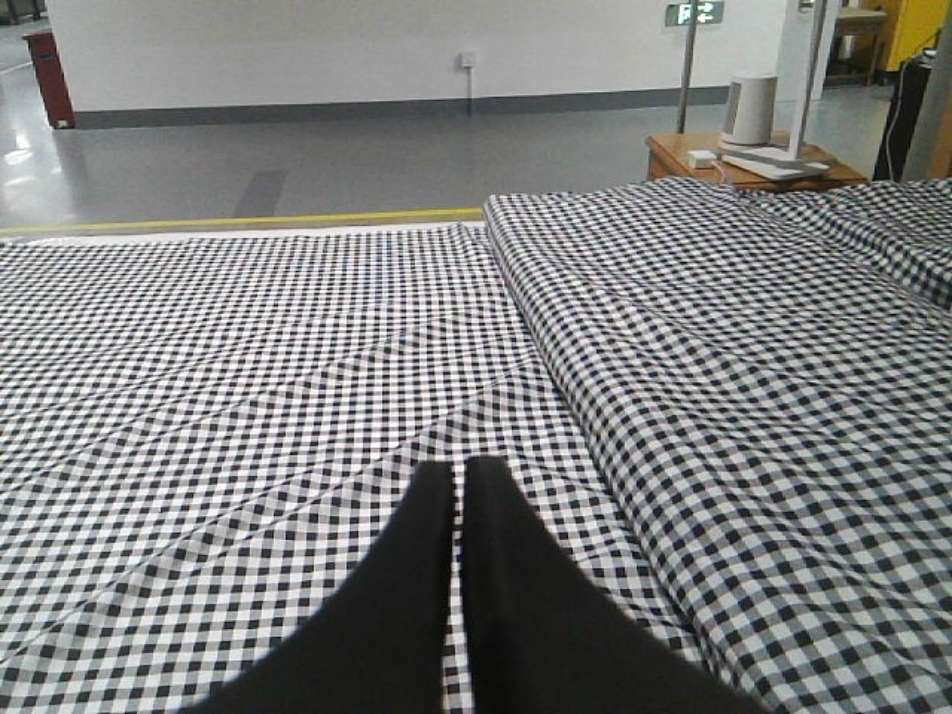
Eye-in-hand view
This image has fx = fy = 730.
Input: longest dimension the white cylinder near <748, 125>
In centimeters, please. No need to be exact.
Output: 18 centimeters
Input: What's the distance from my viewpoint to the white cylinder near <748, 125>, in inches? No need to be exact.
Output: 75 inches
